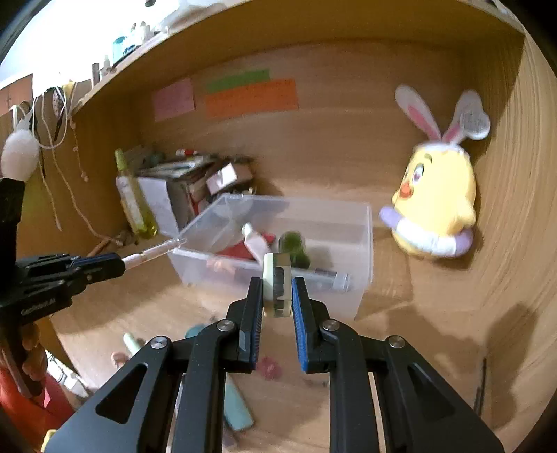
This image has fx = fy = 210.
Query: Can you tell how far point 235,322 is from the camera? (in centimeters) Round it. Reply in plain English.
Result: Around 8 centimetres.
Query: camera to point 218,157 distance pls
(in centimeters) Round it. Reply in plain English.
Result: Estimated at 47 centimetres.
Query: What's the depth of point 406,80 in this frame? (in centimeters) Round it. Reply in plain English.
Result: Maybe 25 centimetres.
